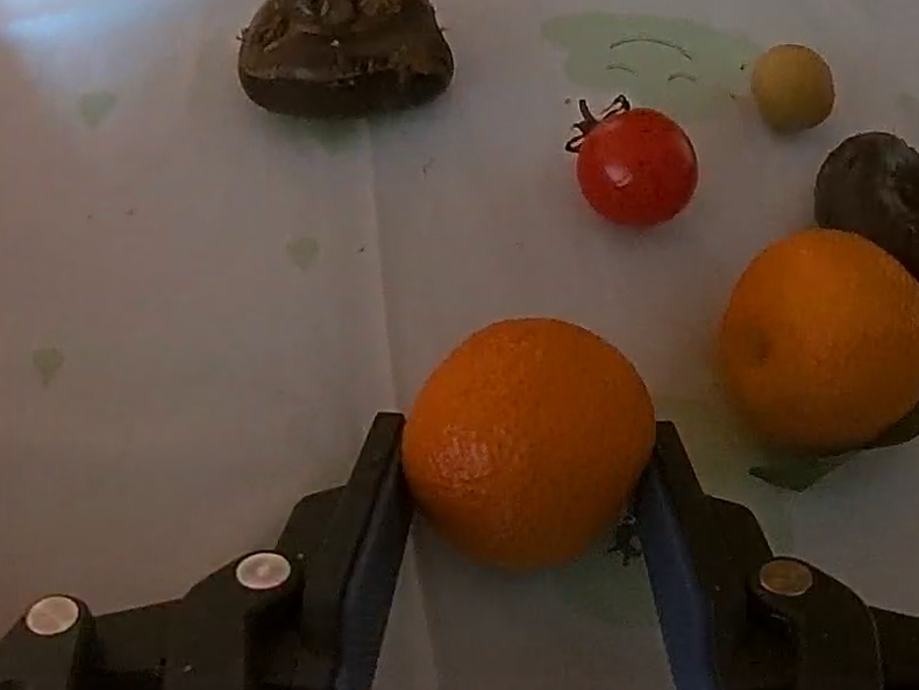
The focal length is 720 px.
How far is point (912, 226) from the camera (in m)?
0.14
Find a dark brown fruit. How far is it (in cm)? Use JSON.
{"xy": [341, 38], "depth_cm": 15.1}
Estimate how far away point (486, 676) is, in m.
0.10
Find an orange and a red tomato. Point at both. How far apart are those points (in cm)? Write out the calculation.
Orange: pixel (528, 433), depth: about 9.5 cm
Red tomato: pixel (639, 170), depth: about 14.4 cm
Offset in the image plane: about 4.7 cm
Depth offset = 14.4 - 9.5 = 4.9 cm
Total distance = sqrt(offset in the image plane^2 + depth offset^2) = sqrt(4.7^2 + 4.9^2) = 6.8 cm
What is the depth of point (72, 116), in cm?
15.6
